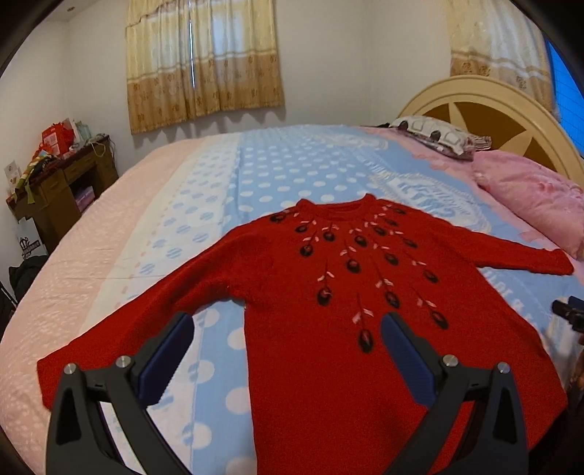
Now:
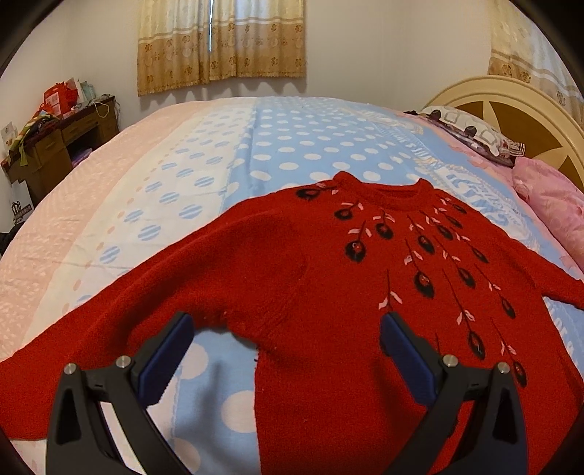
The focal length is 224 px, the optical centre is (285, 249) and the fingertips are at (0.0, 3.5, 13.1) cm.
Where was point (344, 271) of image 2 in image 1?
[297, 263]
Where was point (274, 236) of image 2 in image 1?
[254, 246]
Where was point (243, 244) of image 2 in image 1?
[235, 252]
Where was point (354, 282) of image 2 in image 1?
[302, 269]
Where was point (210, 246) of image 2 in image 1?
[215, 257]
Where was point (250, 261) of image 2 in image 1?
[239, 263]
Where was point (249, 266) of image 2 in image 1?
[240, 265]
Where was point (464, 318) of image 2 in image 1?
[383, 283]
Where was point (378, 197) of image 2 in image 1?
[328, 213]
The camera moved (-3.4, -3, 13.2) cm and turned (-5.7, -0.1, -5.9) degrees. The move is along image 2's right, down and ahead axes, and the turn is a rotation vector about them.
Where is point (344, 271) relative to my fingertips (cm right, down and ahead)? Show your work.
In image 1: (297, 263)
Lens distortion: small
Corrected for the turn = (297, 263) rotated by (5.7, 0.1, 5.9) degrees = (297, 242)
Disparity in x = 297 - 344 = -47 px
Pixels from centre = 297 - 285 = 12 px
Depth = (focal length · move right - pixels from centre · move ahead) / disparity = (224 · (-3.4) - 12 · 13.2) / (-47) = (-761.6 - 158.4) / (-47) = -920 / (-47) = 19.6 cm
Right of the camera ≈ 5.3 cm
Down from the camera ≈ 2.0 cm
From the fingertips = (right, down, depth) - fingertips = (5.3, 2.0, 19.6) - (0.0, 3.5, 13.1) = (5.3, -1.5, 6.5) cm
Between the fingers? no
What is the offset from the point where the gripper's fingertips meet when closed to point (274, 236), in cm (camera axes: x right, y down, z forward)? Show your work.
In image 1: (254, 246)
Lens distortion: small
Corrected for the turn = (254, 246) rotated by (5.7, 0.1, 5.9) degrees = (256, 220)
Disparity in x = 256 - 274 = -18 px
Pixels from centre = 256 - 285 = -29 px
Depth = (focal length · move right - pixels from centre · move ahead) / disparity = (224 · (-3.4) - (-29) · 13.2) / (-18) = (-761.6 - (-382.8)) / (-18) = -378.8 / (-18) = 21.0 cm
Right of the camera = (x - centre x) · depth / focal length = (274 - 285) · 21.0 / 224 = -1.0 cm
Down from the camera = (y - centre y) · depth / focal length = (236 - 249) · 21.0 / 224 = -1.2 cm
From the fingertips = (right, down, depth) - fingertips = (-1.0, -1.2, 21.0) - (0.0, 3.5, 13.1) = (-1.0, -4.7, 7.9) cm
Between the fingers? no
